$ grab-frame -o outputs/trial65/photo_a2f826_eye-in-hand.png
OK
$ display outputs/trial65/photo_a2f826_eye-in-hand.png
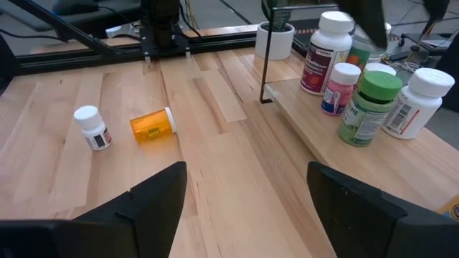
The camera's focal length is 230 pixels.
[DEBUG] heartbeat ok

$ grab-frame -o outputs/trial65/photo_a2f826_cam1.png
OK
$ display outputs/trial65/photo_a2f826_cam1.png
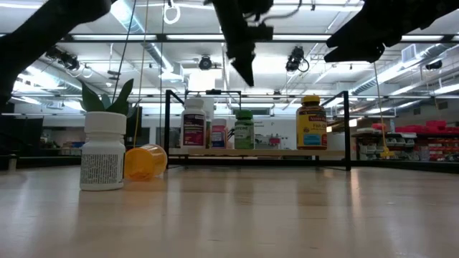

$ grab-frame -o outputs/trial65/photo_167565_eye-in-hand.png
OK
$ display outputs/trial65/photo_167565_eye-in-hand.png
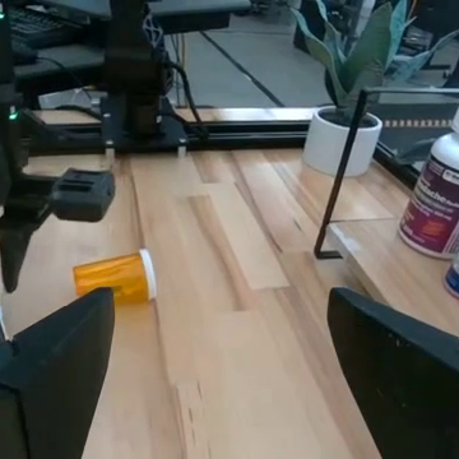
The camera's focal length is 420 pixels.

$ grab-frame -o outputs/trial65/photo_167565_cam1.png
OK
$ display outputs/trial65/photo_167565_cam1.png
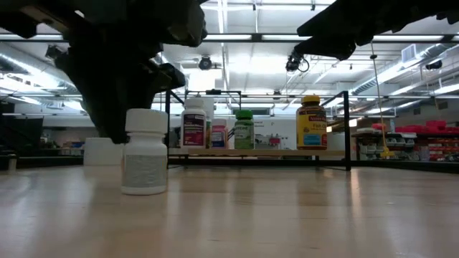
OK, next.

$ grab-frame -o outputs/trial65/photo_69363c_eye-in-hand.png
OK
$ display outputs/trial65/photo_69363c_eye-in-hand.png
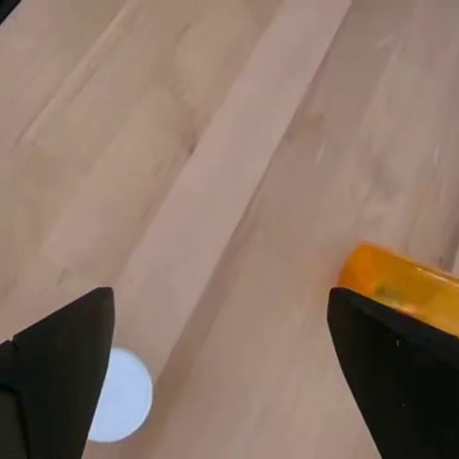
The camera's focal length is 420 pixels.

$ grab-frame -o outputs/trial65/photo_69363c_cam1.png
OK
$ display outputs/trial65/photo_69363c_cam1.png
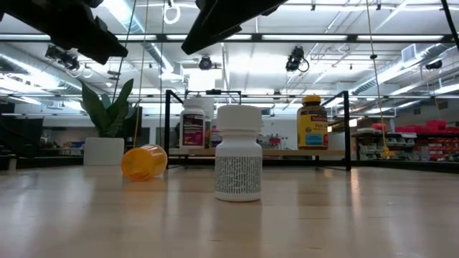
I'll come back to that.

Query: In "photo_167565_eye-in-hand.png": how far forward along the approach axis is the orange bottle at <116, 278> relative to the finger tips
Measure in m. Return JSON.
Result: {"estimate_m": 0.226}
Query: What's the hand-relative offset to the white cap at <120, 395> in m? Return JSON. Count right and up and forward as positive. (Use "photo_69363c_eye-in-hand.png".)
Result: {"right_m": -0.036, "up_m": -0.054, "forward_m": 0.025}
